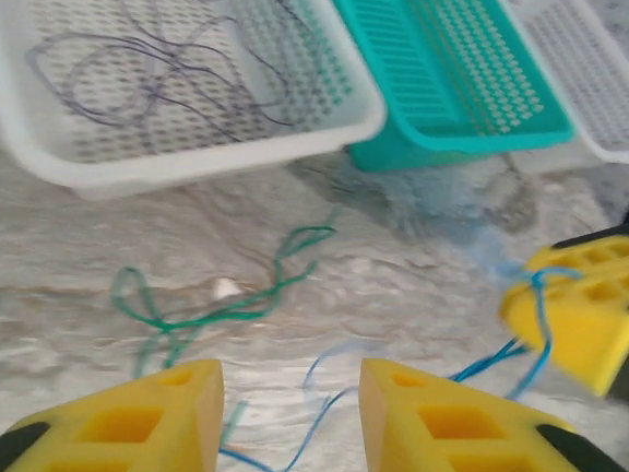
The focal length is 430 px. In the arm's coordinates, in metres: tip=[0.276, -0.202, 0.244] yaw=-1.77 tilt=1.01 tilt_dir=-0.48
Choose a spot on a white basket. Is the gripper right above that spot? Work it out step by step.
White basket: at (21, 1)
Going straight down, the gripper lands at: (149, 432)
Gap right in the image: about -0.157 m
Gap up in the image: about 0.320 m
Image right, in the arm's axes = (cos(yaw), sin(yaw)) = (cos(-1.77), sin(-1.77)) = (-0.198, -0.980)
Image up, in the arm's axes = (-sin(yaw), cos(yaw)) = (0.980, -0.198)
Move = gap right * image right + gap up * image up = -0.157 * (-0.198, -0.980) + 0.320 * (0.980, -0.198) = (0.345, 0.090) m
New position = tip + move = (0.276, -0.202) + (0.345, 0.090) = (0.621, -0.112) m
Length of the move = sqrt(0.345^2 + 0.090^2) = 0.357 m
Lined up (within 0.02 m)? 0.357 >= 0.02, so no
